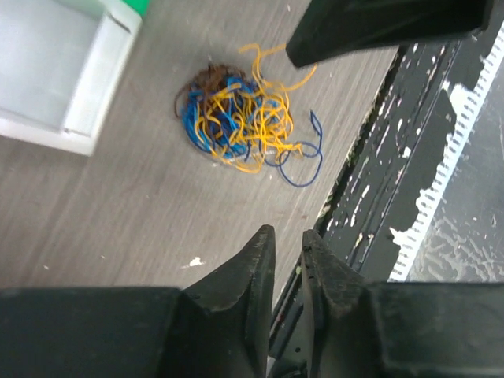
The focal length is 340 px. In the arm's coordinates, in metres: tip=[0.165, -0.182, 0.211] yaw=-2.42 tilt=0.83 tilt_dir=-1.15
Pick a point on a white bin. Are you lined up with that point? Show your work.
White bin: at (45, 49)
Going straight down, the gripper lands at: (228, 192)
Error right in the image ~ -0.150 m
Error up in the image ~ 0.124 m
Image right, in the arm's axes = (cos(yaw), sin(yaw)) = (cos(-2.42), sin(-2.42)) = (-0.751, -0.661)
Image up, in the arm's axes = (-sin(yaw), cos(yaw)) = (0.661, -0.751)
Move = error right * image right + error up * image up = -0.150 * (-0.751, -0.661) + 0.124 * (0.661, -0.751) = (0.195, 0.006) m
Target = tip + move = (0.165, -0.182) + (0.195, 0.006) = (0.360, -0.176) m
Length of the move = sqrt(0.195**2 + 0.006**2) = 0.195 m
Lined up (within 0.02 m)? 0.195 >= 0.02, so no
